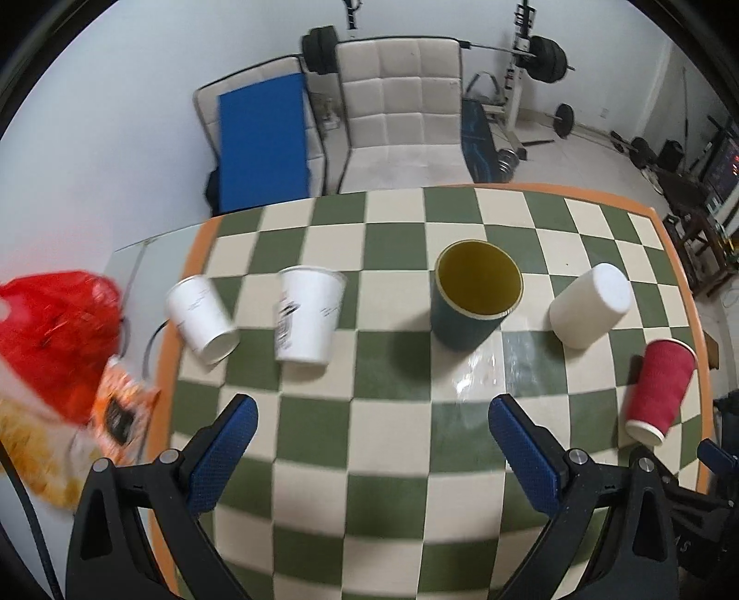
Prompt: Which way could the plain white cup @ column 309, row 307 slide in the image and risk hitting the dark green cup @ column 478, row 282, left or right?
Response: right

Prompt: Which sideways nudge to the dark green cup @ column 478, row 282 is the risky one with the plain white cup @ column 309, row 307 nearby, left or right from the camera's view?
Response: left

